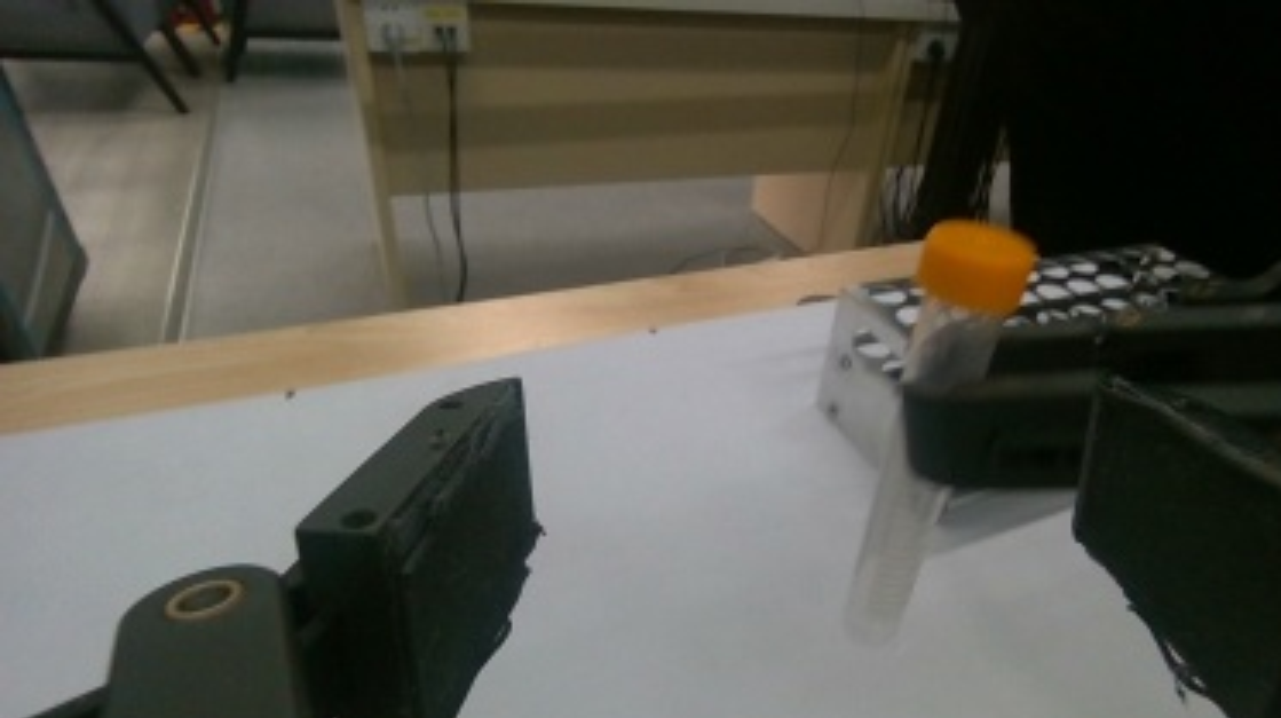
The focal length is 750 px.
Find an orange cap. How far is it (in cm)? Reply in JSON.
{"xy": [977, 259], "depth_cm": 14.1}
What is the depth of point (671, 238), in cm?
226.1
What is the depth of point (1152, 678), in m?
0.289
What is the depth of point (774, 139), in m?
1.689
